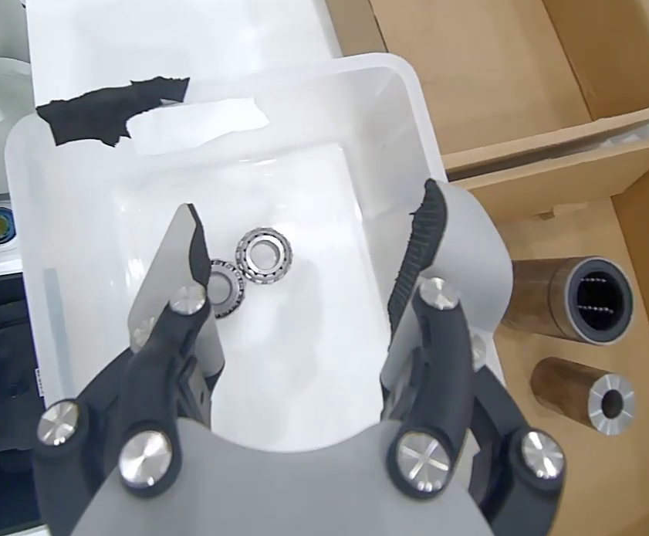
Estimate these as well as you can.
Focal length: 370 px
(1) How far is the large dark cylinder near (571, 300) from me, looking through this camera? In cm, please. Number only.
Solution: 21.4
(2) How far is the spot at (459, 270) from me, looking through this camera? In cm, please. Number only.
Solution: 9.4
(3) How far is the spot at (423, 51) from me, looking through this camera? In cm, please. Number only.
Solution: 27.3
